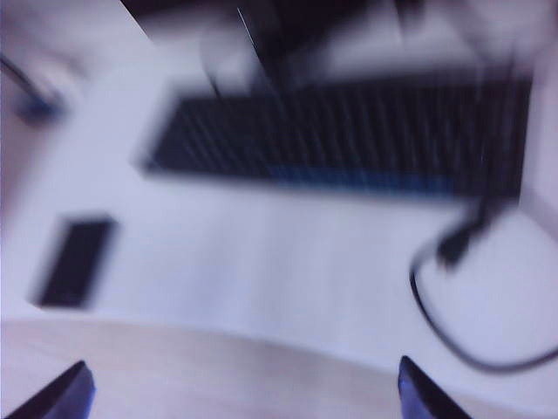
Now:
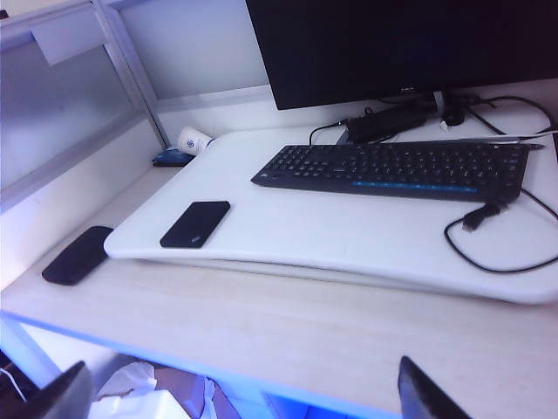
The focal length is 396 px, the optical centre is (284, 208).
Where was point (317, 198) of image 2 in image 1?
[230, 202]
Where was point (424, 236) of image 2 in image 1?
[381, 281]
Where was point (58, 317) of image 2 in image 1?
out of view
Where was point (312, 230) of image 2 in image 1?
[227, 271]
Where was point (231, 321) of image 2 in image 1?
[147, 407]
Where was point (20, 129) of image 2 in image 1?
out of view
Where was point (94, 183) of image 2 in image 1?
out of view
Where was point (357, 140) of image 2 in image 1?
[276, 78]
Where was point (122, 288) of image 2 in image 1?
[12, 349]
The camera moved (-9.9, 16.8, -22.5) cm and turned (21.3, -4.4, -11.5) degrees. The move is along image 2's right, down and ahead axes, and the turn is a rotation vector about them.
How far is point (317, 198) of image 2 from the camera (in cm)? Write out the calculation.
Same point in image 1: (230, 202)
Lens distortion: small
Without the rotation = (230, 202) rotated by (-21.3, 4.4, 11.5) degrees = (245, 345)
Disparity in y = 345 - 198 = 147 px
Pixels from centre = 345 - 208 = 137 px
Depth = (focal length * move down - pixels from centre * move ahead) / disparity = (396 * 16.8 - 137 * (-22.5)) / 147 = (6652.8 - (-3082.5)) / 147 = 9735.3 / 147 = 66.2 cm
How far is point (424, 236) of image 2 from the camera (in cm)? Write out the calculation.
Same point in image 1: (381, 281)
Lens distortion: small
Without the rotation = (381, 281) rotated by (-21.3, 4.4, 11.5) degrees = (397, 483)
Disparity in y = 483 - 236 = 247 px
Pixels from centre = 483 - 208 = 275 px
Depth = (focal length * move down - pixels from centre * move ahead) / disparity = (396 * 16.8 - 275 * (-22.5)) / 247 = (6652.8 - (-6187.5)) / 247 = 12840.3 / 247 = 52.0 cm
